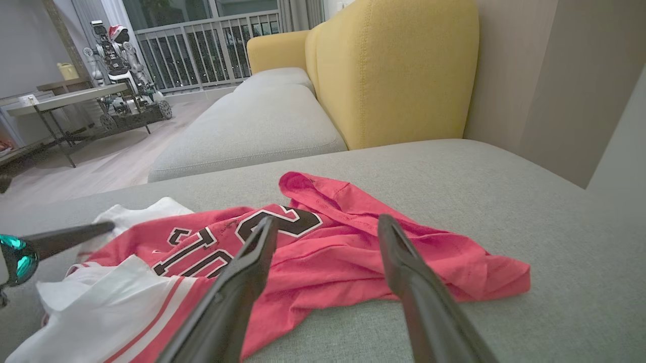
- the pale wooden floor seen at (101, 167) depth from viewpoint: 1694 mm
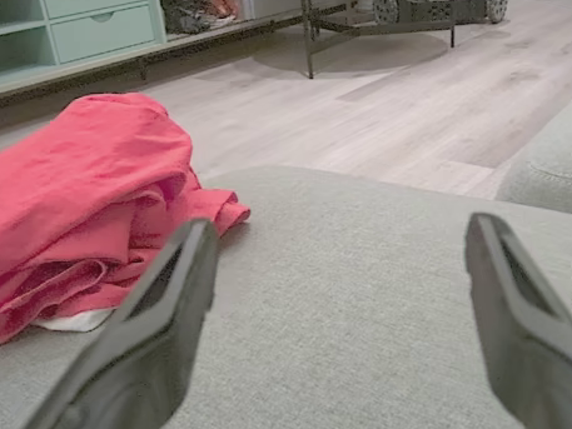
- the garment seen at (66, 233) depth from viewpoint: 402 mm
